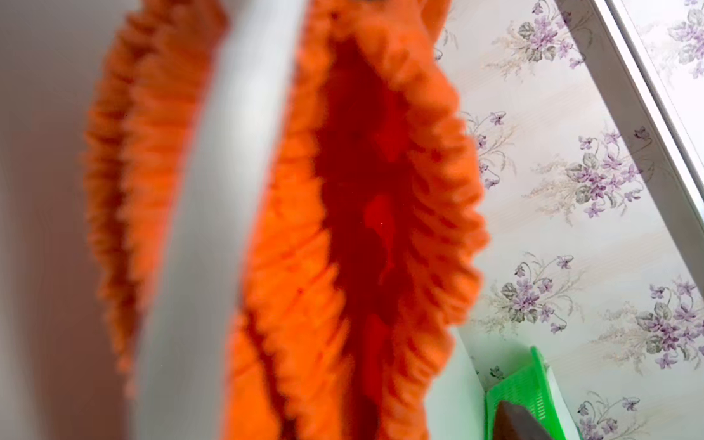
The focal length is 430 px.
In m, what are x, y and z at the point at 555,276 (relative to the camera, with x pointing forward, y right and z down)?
(0.662, 0.314, 0.079)

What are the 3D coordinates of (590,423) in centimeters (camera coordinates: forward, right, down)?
(67.2, 36.4, 28.6)

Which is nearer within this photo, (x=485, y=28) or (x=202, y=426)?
(x=202, y=426)

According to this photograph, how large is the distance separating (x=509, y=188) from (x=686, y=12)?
1.121 ft

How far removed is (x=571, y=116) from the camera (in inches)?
24.93

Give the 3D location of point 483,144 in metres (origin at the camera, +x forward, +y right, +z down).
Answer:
(0.664, 0.208, -0.113)

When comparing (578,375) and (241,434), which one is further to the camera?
(578,375)

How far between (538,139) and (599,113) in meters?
0.09

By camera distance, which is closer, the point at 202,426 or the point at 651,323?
the point at 202,426

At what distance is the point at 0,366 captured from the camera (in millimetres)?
123

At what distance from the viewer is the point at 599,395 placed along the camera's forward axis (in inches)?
26.17

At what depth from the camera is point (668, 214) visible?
2.034 feet

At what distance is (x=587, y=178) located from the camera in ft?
2.09

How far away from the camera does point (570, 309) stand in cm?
66.1

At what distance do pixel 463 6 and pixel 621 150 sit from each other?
1.030 feet

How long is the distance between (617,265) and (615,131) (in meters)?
0.19

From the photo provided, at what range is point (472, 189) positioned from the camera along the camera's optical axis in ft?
0.22

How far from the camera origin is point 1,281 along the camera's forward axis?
0.426ft

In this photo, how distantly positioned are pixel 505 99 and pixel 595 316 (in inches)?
13.24

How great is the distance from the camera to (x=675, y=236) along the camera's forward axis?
2.038ft

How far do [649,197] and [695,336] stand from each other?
7.85 inches
